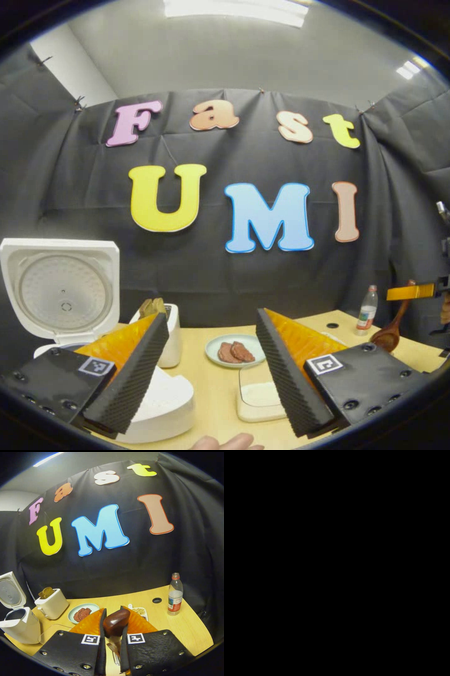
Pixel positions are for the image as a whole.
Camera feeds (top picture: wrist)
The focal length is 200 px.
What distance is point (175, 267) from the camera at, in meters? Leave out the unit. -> 0.787
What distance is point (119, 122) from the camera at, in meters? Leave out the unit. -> 0.885
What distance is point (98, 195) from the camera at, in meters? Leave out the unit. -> 0.798
